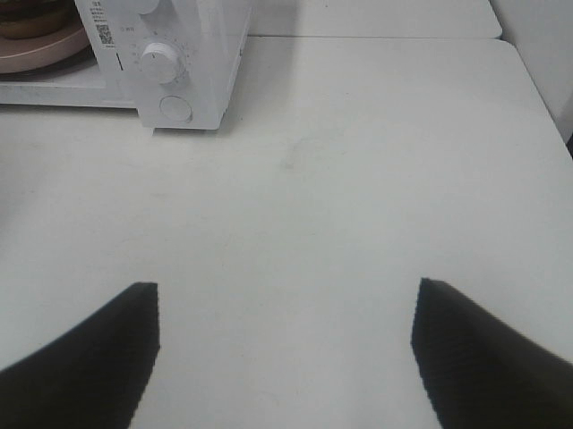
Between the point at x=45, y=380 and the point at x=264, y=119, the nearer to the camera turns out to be the point at x=45, y=380.
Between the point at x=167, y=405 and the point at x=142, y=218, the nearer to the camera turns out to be the point at x=167, y=405.
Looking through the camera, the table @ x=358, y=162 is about 51.3 cm away.
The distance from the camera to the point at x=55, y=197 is 48.8 cm.
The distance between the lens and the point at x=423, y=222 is 45.4 cm.
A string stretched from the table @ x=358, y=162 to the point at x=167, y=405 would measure 31.3 cm.
